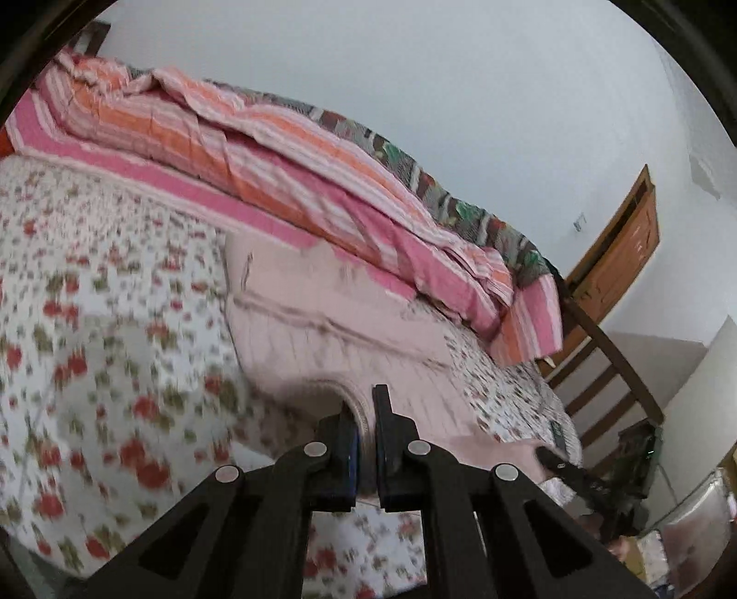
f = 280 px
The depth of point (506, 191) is 940 mm.
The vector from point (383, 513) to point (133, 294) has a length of 312 mm.
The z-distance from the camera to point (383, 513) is 202 mm.
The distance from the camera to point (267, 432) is 198 mm.
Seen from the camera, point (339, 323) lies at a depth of 359 mm.
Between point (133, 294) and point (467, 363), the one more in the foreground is point (133, 294).
